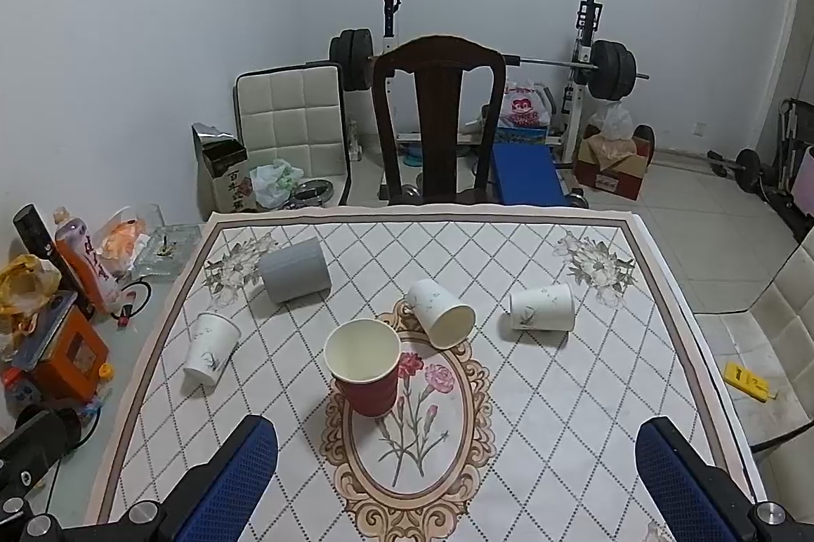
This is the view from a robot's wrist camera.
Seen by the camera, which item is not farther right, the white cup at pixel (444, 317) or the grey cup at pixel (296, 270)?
the grey cup
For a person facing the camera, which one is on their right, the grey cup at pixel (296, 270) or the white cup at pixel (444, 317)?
the grey cup
